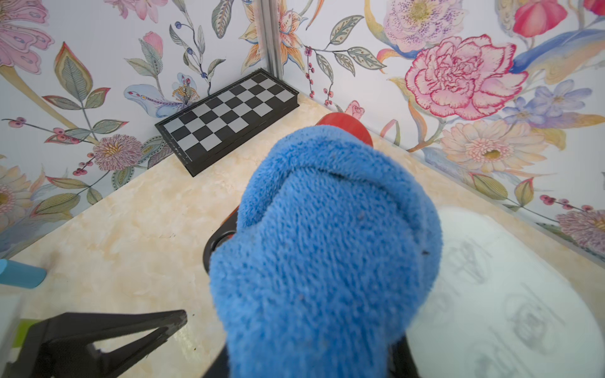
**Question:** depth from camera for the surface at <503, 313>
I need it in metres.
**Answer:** Somewhere near 0.303 m.

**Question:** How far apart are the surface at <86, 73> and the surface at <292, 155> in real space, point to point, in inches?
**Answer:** Straight line: 19.3 in.

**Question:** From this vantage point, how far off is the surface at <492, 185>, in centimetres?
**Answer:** About 41.0 cm from the camera.

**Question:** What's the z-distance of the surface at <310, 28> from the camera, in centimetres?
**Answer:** Looks like 49.6 cm.

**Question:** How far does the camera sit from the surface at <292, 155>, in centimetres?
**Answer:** That's 7.4 cm.

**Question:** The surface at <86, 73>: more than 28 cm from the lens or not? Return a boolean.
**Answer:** True

